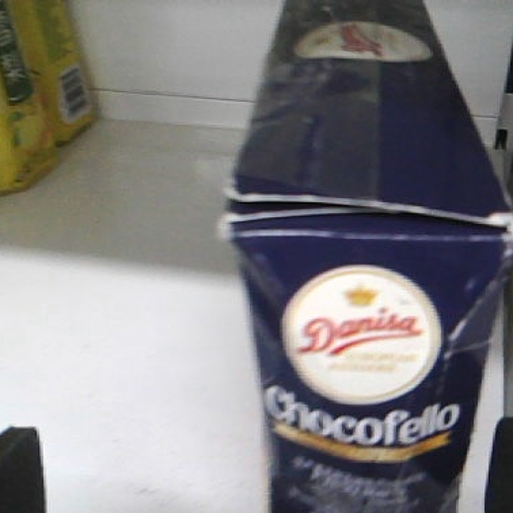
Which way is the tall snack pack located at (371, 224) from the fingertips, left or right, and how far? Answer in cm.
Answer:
Right: 1.5cm
